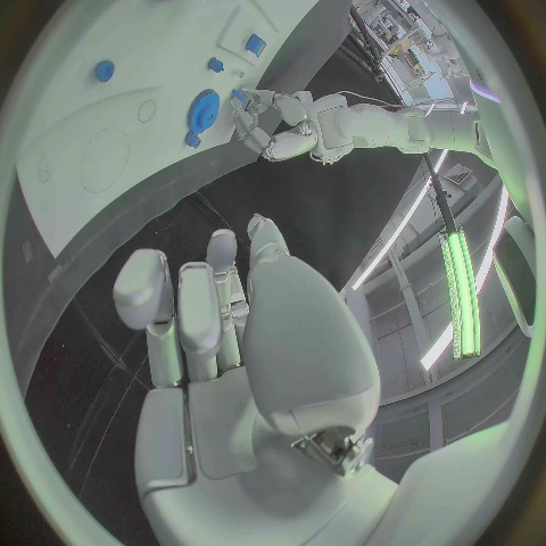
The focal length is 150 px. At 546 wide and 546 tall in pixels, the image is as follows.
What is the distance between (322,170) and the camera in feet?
2.56

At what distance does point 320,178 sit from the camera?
80.4cm

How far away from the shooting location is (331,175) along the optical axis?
0.79 metres

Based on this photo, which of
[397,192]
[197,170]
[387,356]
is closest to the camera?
[197,170]

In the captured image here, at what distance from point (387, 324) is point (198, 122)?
2.95 metres

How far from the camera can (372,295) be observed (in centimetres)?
252.8

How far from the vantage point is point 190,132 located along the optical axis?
0.19 m

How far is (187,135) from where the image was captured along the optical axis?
0.624 ft

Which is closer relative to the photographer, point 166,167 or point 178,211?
point 166,167

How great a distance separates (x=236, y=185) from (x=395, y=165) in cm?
100.3

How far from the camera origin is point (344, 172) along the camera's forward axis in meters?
0.76

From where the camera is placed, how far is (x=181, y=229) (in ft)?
2.58

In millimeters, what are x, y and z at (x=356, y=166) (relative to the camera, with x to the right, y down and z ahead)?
(517, -493, 726)

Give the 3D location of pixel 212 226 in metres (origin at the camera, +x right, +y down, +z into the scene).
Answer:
(-0.347, -0.226, 0.905)

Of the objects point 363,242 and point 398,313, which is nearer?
point 363,242

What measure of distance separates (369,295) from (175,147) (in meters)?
3.22

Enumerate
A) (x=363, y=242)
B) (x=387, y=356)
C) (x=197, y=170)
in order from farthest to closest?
(x=387, y=356) > (x=363, y=242) > (x=197, y=170)

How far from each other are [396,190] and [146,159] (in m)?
1.21

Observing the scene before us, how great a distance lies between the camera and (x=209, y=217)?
0.91m

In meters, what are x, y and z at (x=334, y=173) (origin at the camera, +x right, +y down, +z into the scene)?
(0.392, -0.462, 0.776)

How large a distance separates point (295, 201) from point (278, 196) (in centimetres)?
11.0
